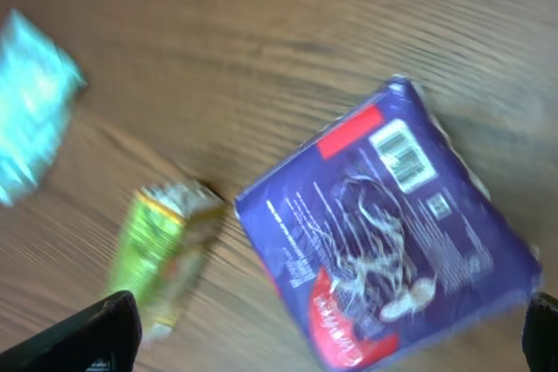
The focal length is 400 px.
Query: For a two-finger grasp, how wide is the purple packet @ (397, 257)?
Result: 11.8 cm.
Query: Next: the teal packet @ (10, 109) or the purple packet @ (397, 257), which is closer to the camera?
Result: The purple packet.
